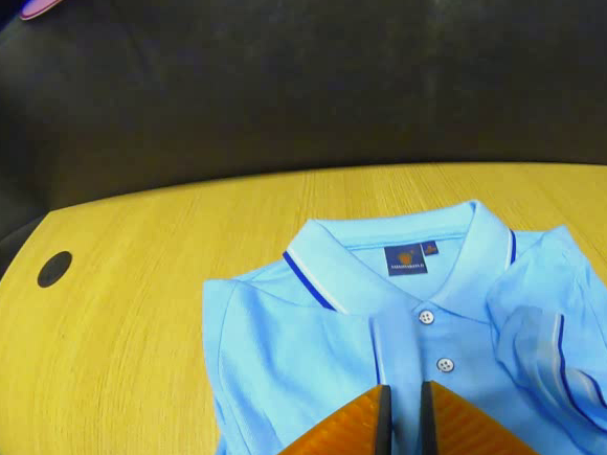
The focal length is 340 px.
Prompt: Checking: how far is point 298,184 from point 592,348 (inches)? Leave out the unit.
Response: 11.6

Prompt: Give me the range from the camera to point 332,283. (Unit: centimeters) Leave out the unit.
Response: 21.2

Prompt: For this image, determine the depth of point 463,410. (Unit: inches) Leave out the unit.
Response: 3.8

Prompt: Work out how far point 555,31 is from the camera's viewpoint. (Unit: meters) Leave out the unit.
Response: 0.197

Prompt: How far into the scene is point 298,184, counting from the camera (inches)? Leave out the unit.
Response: 13.1

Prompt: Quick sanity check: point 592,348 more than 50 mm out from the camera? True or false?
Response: true

